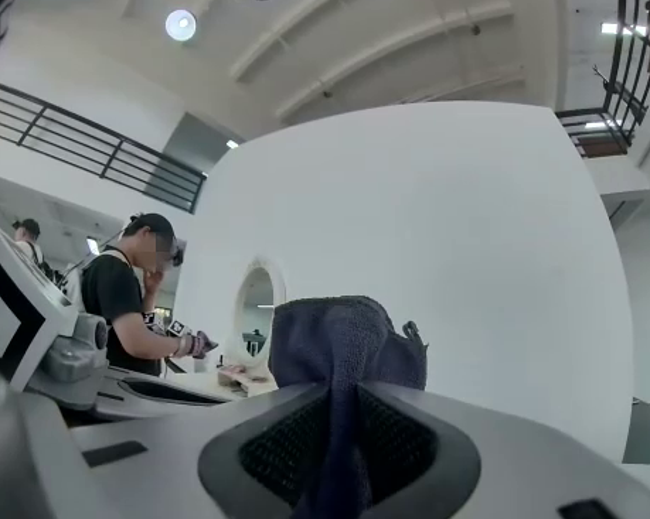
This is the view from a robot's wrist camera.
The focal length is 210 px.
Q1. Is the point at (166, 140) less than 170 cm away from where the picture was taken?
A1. no

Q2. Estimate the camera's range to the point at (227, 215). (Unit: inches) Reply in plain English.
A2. The point at (227, 215) has a depth from the camera of 83.2 in.

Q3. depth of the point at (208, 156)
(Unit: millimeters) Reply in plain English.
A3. The point at (208, 156) is at a depth of 3860 mm.

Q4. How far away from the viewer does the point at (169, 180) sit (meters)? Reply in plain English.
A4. The camera sees the point at (169, 180) at a depth of 3.026 m.

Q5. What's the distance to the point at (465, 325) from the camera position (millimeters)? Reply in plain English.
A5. The camera is separated from the point at (465, 325) by 585 mm.

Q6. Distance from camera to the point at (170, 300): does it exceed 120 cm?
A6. yes

